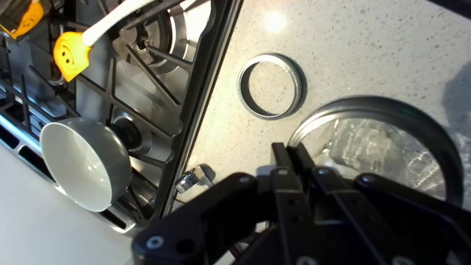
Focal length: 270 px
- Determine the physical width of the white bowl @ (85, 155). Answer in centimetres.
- Somewhere near 16.3 cm.
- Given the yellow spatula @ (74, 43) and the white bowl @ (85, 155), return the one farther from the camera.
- The white bowl.
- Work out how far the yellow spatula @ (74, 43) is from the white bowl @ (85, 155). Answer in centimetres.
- Approximately 22.4 cm.
